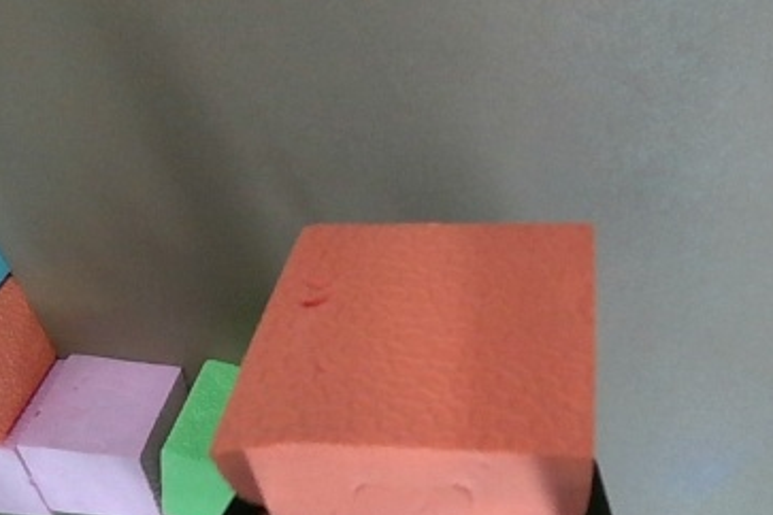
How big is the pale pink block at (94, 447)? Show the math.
Actual size ~ 8.1 cm
Edge pixels: (86, 513), (105, 359)
Size in the image = sqrt((105 - 86)**2 + (513 - 359)**2) = 155 px
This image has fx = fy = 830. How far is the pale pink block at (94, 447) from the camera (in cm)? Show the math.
Distance from the camera = focal length * actual size / size in the image = 830 * 8.1 / 155 = 43.4 cm
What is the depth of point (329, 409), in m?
0.127
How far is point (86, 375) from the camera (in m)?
0.437
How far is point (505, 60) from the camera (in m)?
0.309
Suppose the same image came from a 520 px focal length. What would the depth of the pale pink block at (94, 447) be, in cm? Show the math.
Distance from the camera = focal length * actual size / size in the image = 520 * 8.1 / 155 = 27.2 cm
